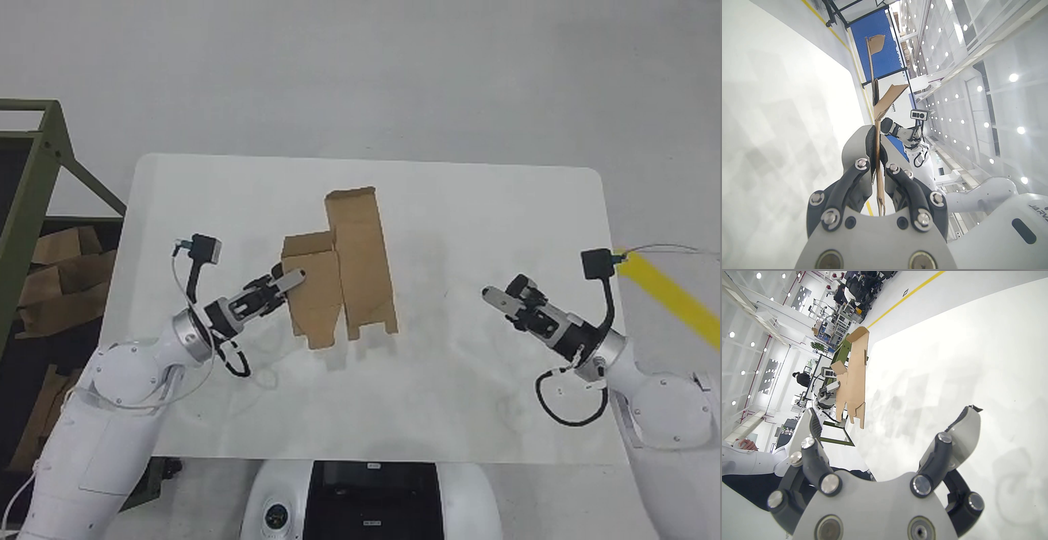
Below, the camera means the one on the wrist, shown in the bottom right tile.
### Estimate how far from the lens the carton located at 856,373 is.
about 0.30 m

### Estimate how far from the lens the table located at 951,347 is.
about 0.31 m

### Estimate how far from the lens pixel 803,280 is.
about 5.27 m

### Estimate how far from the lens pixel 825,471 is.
about 0.07 m

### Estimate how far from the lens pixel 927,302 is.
about 1.49 m

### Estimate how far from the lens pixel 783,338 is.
about 5.73 m

